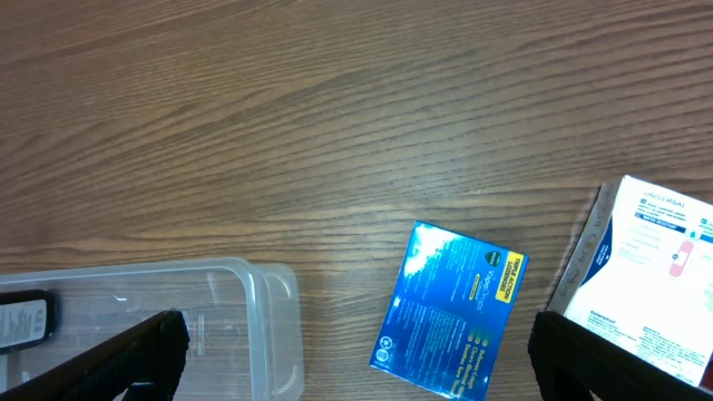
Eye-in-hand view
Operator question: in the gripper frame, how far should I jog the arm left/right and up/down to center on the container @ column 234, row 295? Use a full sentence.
The alignment correction needed for the container @ column 234, row 295 in gripper coordinates is 4.2 in to the left and 5.5 in down.

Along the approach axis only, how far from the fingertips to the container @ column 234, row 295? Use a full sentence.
Along the tool axis, the container @ column 234, row 295 sits beyond the tool tip by 7.2 in.

